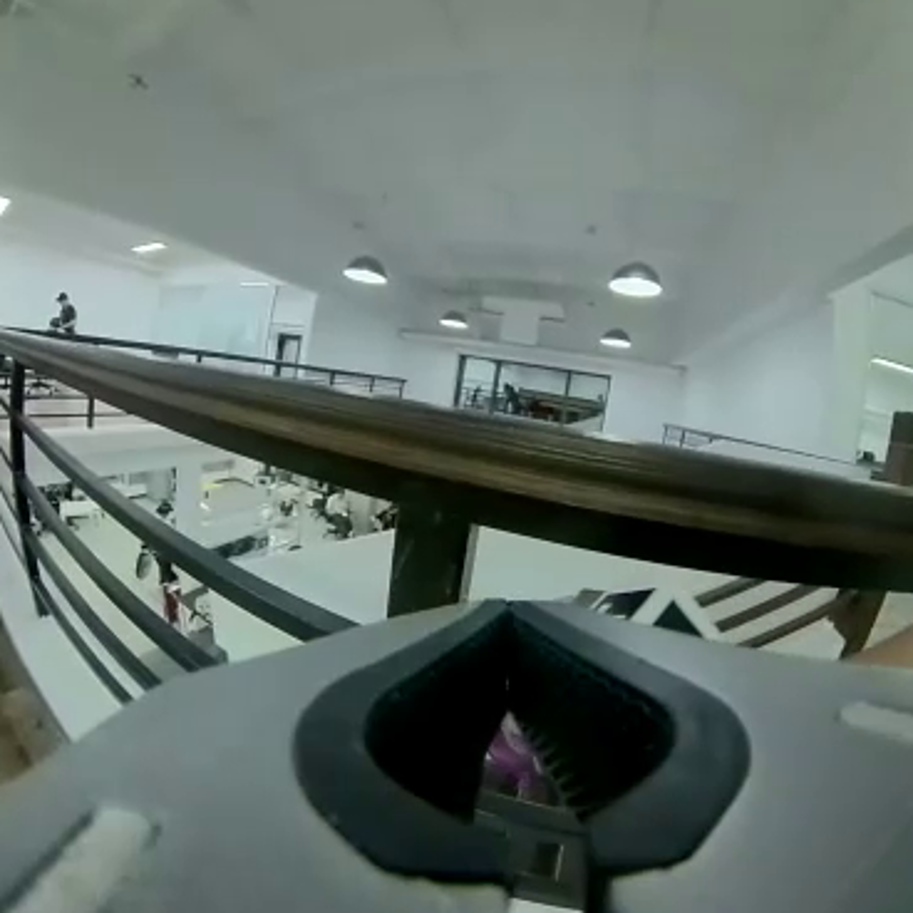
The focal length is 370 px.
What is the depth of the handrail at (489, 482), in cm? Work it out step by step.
Real span ≈ 7.7 cm
Endpoints: (481, 525), (502, 418)
Apparent span = √((502 − 481)² + (525 − 418)²) = 109 px
Depth = focal length × real span / apparent span = 370 × 7.7 / 109 = 26.1 cm
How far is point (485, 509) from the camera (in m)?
0.257
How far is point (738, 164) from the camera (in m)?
2.773
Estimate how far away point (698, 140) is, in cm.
264.5
